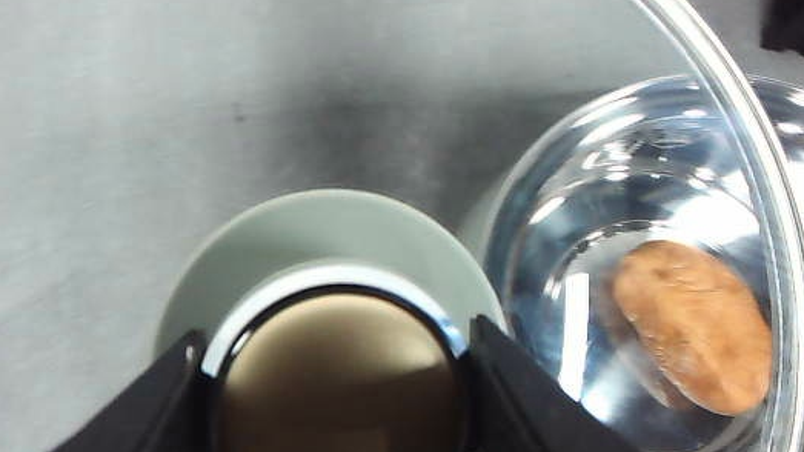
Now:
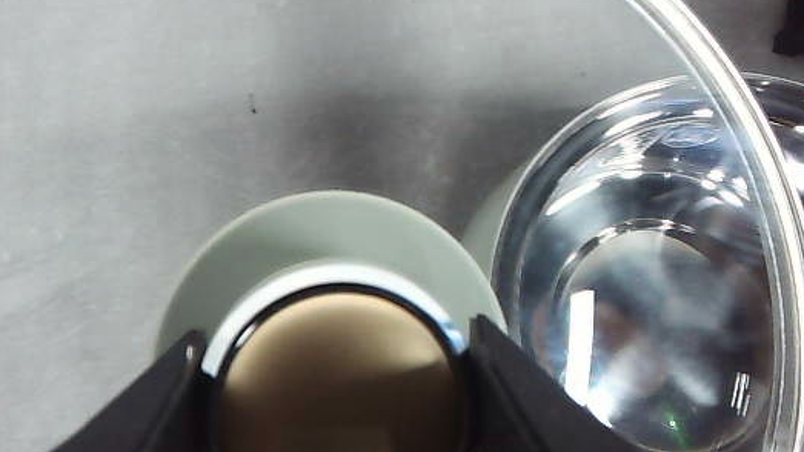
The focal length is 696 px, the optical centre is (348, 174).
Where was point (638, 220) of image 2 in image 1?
[628, 222]
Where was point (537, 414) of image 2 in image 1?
on the gripper
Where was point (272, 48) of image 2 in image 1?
[258, 55]
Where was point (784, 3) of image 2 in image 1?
out of view
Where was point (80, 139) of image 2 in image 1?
[66, 151]
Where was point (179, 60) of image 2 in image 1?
[164, 69]
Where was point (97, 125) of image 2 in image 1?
[83, 137]
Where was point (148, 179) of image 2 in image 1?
[135, 190]
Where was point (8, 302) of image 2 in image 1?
out of view
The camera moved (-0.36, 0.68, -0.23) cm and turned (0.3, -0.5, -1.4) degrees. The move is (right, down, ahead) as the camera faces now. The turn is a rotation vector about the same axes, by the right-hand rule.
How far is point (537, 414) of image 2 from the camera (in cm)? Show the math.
Match in image 1: it moves with the camera, so can't triangulate
Estimated depth ≈ 9.2 cm
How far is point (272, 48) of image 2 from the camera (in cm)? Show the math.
Match in image 1: (258, 55)
Lens distortion: small
Corrected for the turn = (258, 55) rotated by (-0.3, 0.5, 1.4) degrees = (267, 57)
Shift in y = 57 − 48 = 9 px, too small to triangulate
Estimated depth ≈ 51.2 cm
